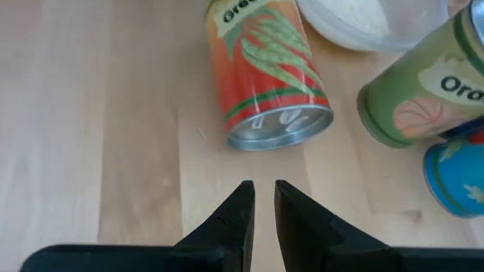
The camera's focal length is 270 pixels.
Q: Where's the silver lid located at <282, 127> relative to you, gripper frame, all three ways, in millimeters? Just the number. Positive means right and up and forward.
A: (18, 6, 70)
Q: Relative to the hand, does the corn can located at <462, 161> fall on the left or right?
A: right
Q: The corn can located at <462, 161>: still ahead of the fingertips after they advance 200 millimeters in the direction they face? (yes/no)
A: no
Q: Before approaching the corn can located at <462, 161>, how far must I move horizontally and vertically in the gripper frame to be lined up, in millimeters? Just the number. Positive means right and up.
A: (159, -25)
